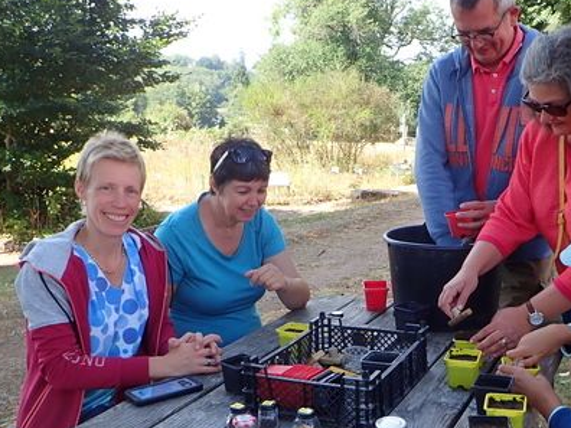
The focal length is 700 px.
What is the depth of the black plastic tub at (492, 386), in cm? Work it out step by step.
Endpoints: (482, 372), (482, 414)
True span ≈ 11.8 cm
Span in pixels = 414 - 372 = 42 px
Depth = focal length × true span / span in pixels = 700 × 11.8 / 42 = 196.7 cm
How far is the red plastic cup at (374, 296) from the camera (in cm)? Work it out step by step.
Endpoints: (375, 280), (375, 313)
True span ≈ 14.6 cm
Span in pixels = 313 - 280 = 33 px
Depth = focal length × true span / span in pixels = 700 × 14.6 / 33 = 309.7 cm
